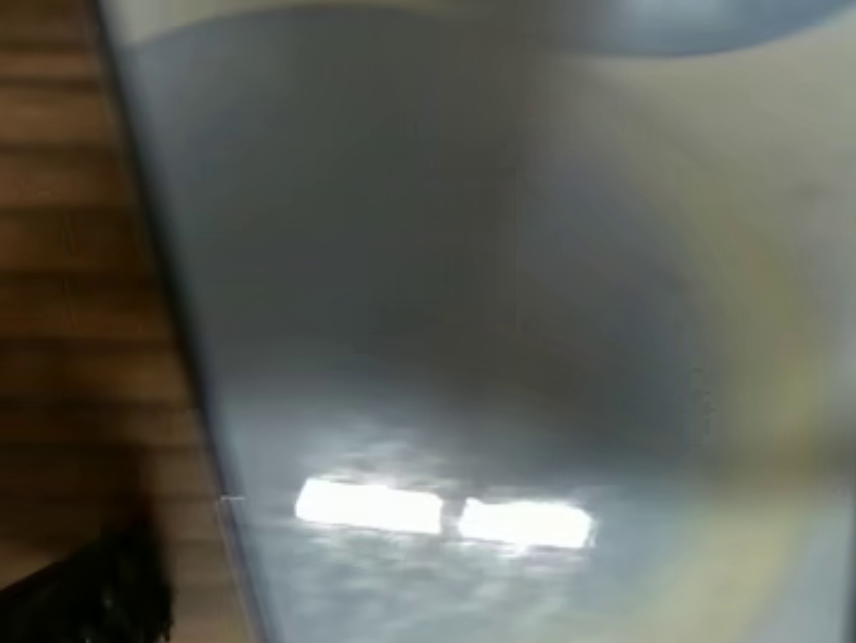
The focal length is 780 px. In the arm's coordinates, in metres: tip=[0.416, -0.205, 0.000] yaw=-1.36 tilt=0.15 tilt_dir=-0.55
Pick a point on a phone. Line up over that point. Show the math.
Phone: at (517, 101)
Going straight down, the gripper lands at: (513, 566)
Offset right in the image ≈ 0.001 m
Offset up in the image ≈ 0.056 m
Image right, in the arm's axes = (cos(yaw), sin(yaw)) = (cos(-1.36), sin(-1.36)) = (0.209, -0.978)
Image up, in the arm's axes = (-sin(yaw), cos(yaw)) = (0.978, 0.209)
Move = offset right * image right + offset up * image up = 0.001 * (0.209, -0.978) + 0.056 * (0.978, 0.209) = (0.055, 0.011) m
New position = tip + move = (0.416, -0.205) + (0.055, 0.011) = (0.471, -0.194) m
Distance to move = sqrt(0.055^2 + 0.011^2) = 0.056 m
Lined up before the move (within 0.02 m)? 0.056 >= 0.02, so no
